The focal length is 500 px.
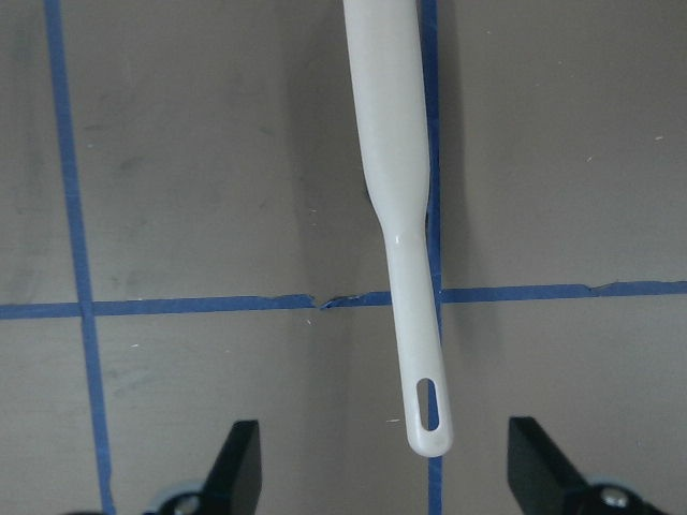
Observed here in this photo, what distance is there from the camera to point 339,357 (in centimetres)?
34.9

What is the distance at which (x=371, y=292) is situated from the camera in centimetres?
34.3

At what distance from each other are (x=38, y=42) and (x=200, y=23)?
10.4 centimetres

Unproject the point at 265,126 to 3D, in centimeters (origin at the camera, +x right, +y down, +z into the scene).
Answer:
(-5.5, -8.4, 32.5)

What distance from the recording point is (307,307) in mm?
343

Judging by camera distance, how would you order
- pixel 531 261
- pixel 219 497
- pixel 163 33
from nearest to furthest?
pixel 219 497, pixel 163 33, pixel 531 261

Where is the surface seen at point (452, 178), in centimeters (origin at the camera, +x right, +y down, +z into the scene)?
(6.9, -5.1, 33.3)

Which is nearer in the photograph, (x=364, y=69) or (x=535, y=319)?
(x=364, y=69)

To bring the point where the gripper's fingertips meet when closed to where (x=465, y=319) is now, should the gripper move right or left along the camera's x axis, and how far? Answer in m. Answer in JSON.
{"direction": "right", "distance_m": 0.070}

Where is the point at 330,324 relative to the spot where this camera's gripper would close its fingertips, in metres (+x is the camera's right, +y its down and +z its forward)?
(-0.025, -0.011, 0.186)

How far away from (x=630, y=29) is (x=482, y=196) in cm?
14.2

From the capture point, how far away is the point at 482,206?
1.102 ft

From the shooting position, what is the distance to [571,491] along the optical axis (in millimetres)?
110

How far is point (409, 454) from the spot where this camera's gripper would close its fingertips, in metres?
0.221

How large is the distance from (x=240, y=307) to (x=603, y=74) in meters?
0.287

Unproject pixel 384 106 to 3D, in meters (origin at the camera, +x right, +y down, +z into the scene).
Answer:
(0.019, -0.081, 0.271)

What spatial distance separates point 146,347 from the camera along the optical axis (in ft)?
1.131

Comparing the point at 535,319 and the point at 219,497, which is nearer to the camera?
the point at 219,497

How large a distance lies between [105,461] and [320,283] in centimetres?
20.3

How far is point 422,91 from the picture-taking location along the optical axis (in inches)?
10.85

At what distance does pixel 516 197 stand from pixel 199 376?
9.91 inches

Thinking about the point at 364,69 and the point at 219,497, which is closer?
the point at 219,497

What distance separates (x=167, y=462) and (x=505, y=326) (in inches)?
10.25

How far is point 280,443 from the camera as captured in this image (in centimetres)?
35.8

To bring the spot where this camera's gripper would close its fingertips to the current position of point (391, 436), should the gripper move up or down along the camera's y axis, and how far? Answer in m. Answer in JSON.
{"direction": "down", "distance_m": 0.072}

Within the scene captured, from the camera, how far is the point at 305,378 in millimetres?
351

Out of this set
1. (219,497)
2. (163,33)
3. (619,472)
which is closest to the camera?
(219,497)
